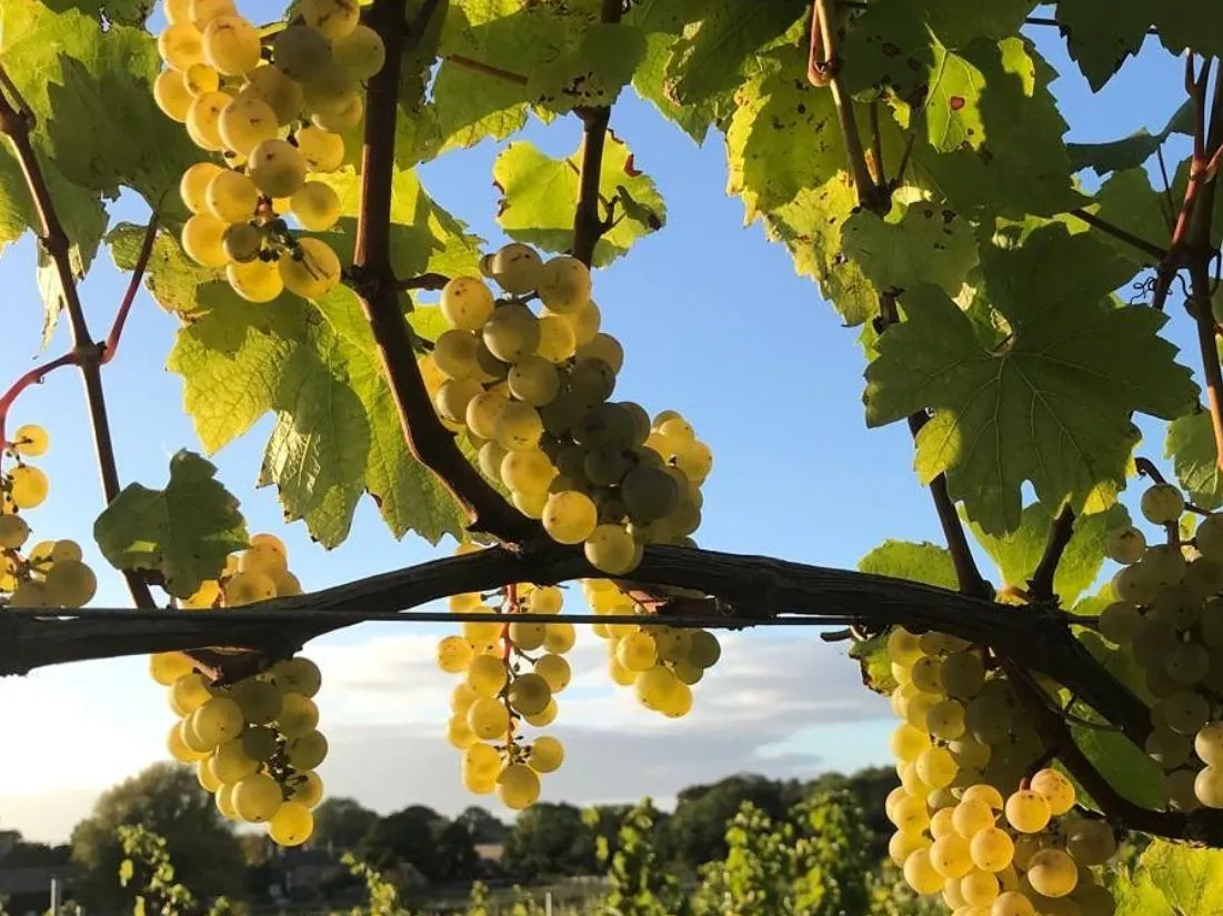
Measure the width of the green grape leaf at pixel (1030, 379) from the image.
133 millimeters.
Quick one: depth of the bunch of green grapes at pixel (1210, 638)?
847 millimeters.
